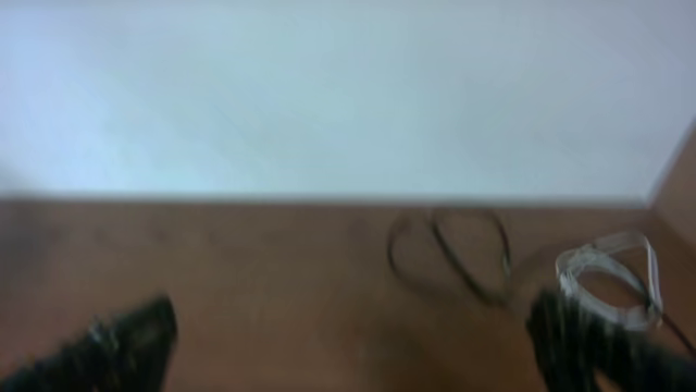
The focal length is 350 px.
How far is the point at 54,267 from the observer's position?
54.9cm

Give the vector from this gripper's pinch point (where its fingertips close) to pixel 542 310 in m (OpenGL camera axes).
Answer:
(0.050, 0.005, 0.006)

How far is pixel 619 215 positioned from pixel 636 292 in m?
0.184

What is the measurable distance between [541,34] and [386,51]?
222 mm

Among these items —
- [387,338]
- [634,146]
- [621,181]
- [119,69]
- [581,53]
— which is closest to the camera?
[387,338]

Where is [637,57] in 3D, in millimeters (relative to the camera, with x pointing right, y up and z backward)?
(432, 202, -515)

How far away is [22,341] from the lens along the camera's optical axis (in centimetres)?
45.0

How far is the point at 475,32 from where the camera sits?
0.505 m

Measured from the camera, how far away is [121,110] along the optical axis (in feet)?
1.967

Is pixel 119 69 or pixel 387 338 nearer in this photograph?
pixel 387 338

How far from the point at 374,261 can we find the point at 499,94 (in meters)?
0.330

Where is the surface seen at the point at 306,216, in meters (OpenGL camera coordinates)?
(-0.069, -0.039, -0.636)

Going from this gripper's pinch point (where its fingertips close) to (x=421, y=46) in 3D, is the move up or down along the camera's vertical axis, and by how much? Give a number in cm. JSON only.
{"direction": "up", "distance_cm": 25.4}

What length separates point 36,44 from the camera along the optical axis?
1.763 feet

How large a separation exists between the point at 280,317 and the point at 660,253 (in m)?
0.592

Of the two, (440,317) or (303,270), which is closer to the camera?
(440,317)

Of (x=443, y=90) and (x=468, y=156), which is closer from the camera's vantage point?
(x=443, y=90)

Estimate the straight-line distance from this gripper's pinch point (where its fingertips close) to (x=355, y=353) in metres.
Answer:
0.372

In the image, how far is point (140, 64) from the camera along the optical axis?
1.808 feet

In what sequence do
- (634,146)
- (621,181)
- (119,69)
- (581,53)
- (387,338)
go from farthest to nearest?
(621,181) > (634,146) > (119,69) > (581,53) > (387,338)

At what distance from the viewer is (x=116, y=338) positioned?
0.235 ft

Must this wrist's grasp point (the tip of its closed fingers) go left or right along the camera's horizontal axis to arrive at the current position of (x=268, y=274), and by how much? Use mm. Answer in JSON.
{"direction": "left", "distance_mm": 115}

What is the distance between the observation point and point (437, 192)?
0.674 meters

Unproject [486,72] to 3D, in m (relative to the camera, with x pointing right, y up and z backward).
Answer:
(0.218, 0.187, -0.538)

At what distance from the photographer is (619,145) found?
598 mm

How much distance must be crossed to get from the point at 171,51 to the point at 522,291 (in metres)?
0.631

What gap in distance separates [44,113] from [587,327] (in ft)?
2.633
